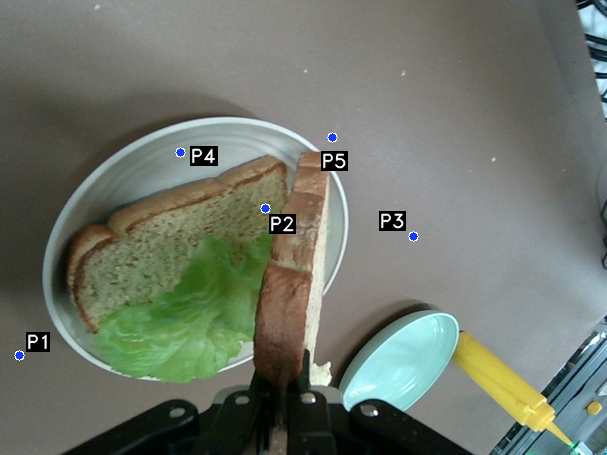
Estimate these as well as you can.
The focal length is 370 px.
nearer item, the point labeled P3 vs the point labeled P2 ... point labeled P2
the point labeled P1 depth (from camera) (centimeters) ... 23.1
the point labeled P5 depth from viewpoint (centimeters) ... 27.6
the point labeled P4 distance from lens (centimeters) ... 21.1
